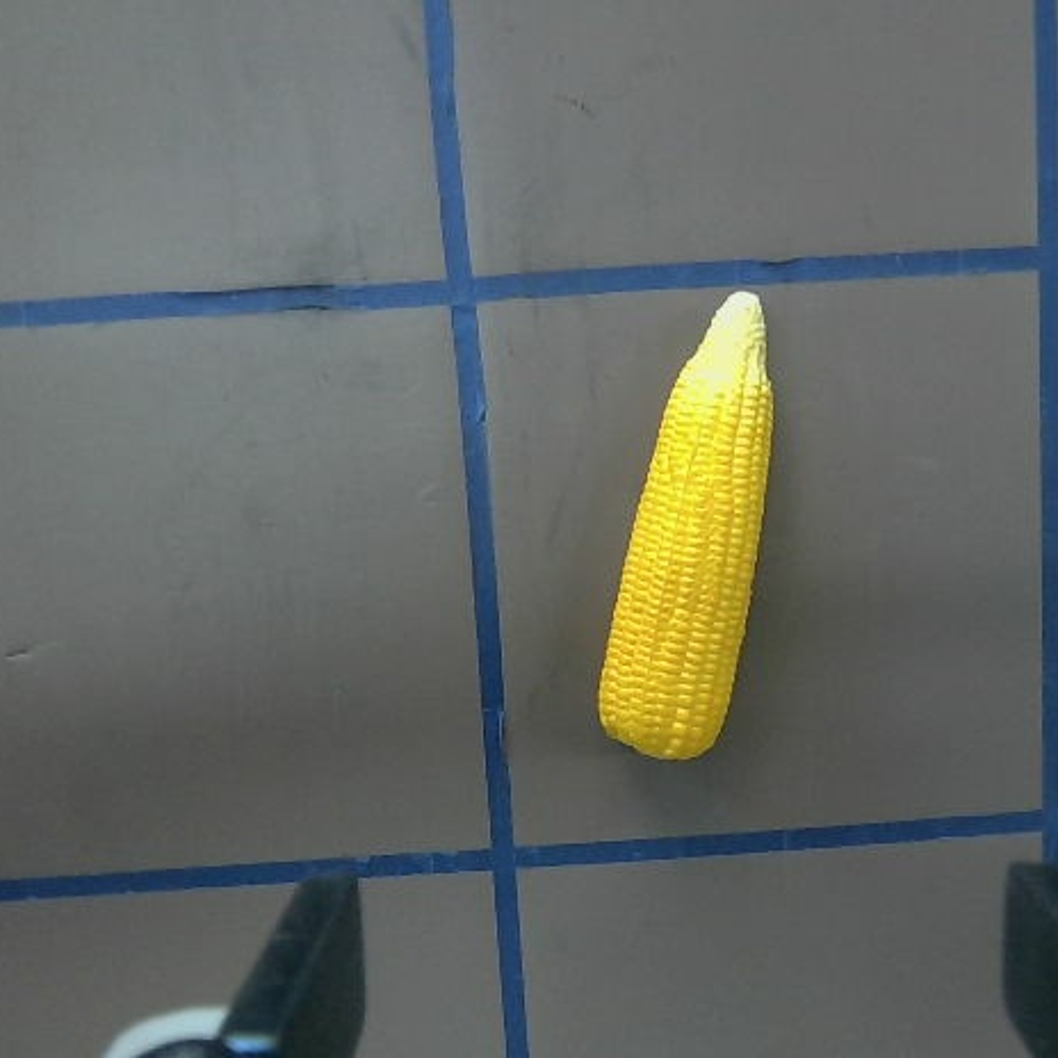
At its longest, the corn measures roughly 18.0 centimetres.
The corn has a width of 4.7 centimetres.
